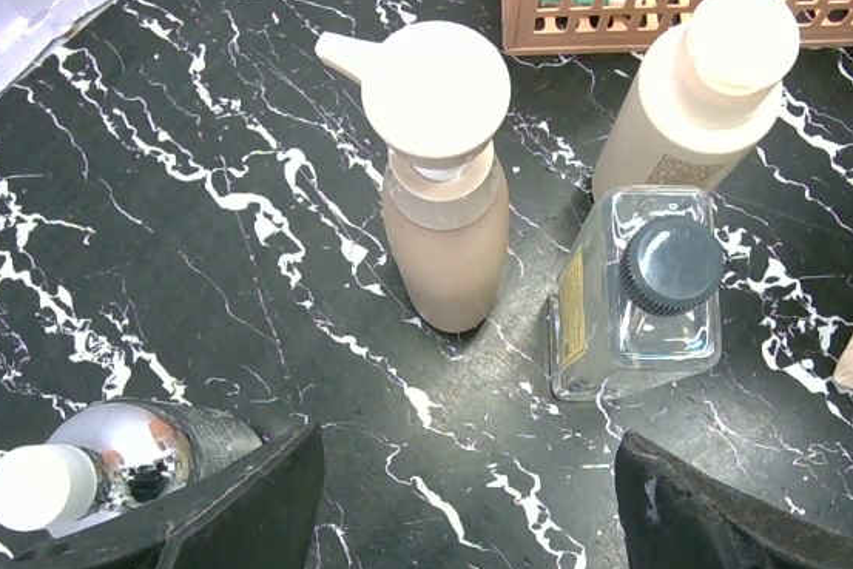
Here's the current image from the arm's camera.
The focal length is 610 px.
### What is the Euclidean distance from the gripper fingertips to the white cap seen at (43, 483)?
A: 6.6 inches
B: 4.5 inches
C: 3.1 inches
D: 9.7 inches
A

### If I wanted my jaws lined up with the dark cap seen at (671, 267), how far would I slide sideways?
A: 2.8 inches left
B: 2.8 inches right
B

### For alignment with the tan bottle seen at (705, 94), is a left correction of the hand required?
A: No
B: Yes
A

### how far ahead of the gripper tips is the dark cap seen at (671, 267) along its axis
A: 1.2 inches
B: 2.0 inches
C: 3.3 inches
D: 0.7 inches
C

